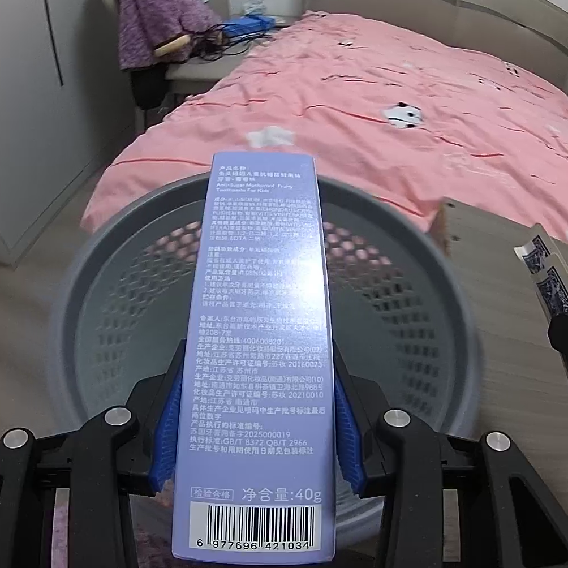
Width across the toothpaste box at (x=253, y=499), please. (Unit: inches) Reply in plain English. The true width of the toothpaste box at (x=253, y=499) is 1.7 inches.
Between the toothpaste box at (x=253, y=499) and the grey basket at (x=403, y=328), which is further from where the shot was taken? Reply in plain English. Between the grey basket at (x=403, y=328) and the toothpaste box at (x=253, y=499), the more distant from the lens is the grey basket.
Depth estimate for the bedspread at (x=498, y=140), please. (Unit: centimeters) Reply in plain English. The bedspread at (x=498, y=140) appears at a camera distance of 55.9 centimeters.
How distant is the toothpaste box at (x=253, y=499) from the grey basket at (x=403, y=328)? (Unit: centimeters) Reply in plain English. The real-world distance between the grey basket at (x=403, y=328) and the toothpaste box at (x=253, y=499) is approximately 21.1 centimeters.
